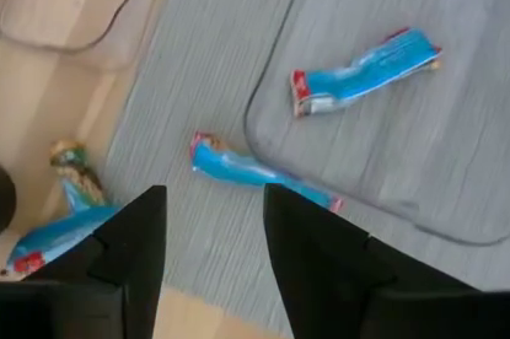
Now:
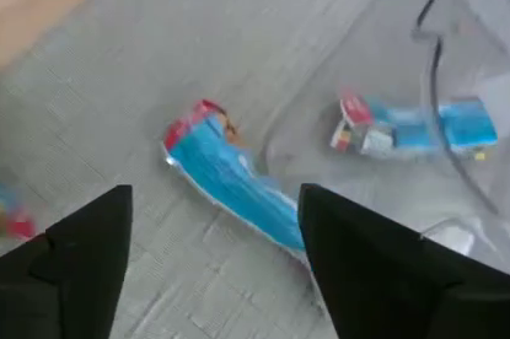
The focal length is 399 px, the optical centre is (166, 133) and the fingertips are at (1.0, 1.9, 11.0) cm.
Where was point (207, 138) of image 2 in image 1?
[203, 153]
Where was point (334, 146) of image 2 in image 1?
[296, 115]
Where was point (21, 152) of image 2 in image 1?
[125, 192]
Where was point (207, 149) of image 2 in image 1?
[205, 159]
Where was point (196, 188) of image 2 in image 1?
[213, 178]
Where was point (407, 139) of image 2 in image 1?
[347, 92]
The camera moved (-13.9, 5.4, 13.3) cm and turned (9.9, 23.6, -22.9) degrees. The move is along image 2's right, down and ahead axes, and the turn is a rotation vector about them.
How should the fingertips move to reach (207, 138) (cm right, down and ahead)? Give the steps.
In image 1: (203, 153)
Lens distortion: small
Without the rotation = (203, 153) rotated by (-9.9, -23.6, 22.9) degrees = (10, 205)
Parallax in x = 10 − 207 = -197 px
Pixels from centre = 10 − 166 = -156 px
Depth = (focal length × move right − pixels from centre × move ahead) / parallax = (399 × (-13.9) − (-156) × 13.3) / (-197) = (-5546.1 − (-2074.8)) / (-197) = -3471.3 / (-197) = 17.6 cm
Right of the camera = (x − centre x) × depth / focal length = (207 − 166) × 17.6 / 399 = 1.8 cm
Down from the camera = (y − centre y) × depth / focal length = (138 − 133) × 17.6 / 399 = 0.2 cm
From the fingertips = (right, down, depth) − fingertips = (1.8, 0.2, 17.6) − (1.0, 1.9, 11.0) = (0.8, -1.7, 6.6) cm
Between the fingers? no
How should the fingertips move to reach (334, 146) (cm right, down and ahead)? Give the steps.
In image 1: (296, 115)
Lens distortion: small
Without the rotation = (296, 115) rotated by (-9.9, -23.6, 22.9) degrees = (115, 201)
Parallax in x = 115 − 334 = -219 px
Pixels from centre = 115 − 166 = -51 px
Depth = (focal length × move right − pixels from centre × move ahead) / parallax = (399 × (-13.9) − (-51) × 13.3) / (-219) = (-5546.1 − (-678.3)) / (-219) = -4867.8 / (-219) = 22.2 cm
Right of the camera = (x − centre x) × depth / focal length = (334 − 166) × 22.2 / 399 = 9.3 cm
Down from the camera = (y − centre y) × depth / focal length = (146 − 133) × 22.2 / 399 = 0.7 cm
From the fingertips = (right, down, depth) − fingertips = (9.3, 0.7, 22.2) − (1.0, 1.9, 11.0) = (8.3, -1.2, 11.2) cm
Between the fingers? no
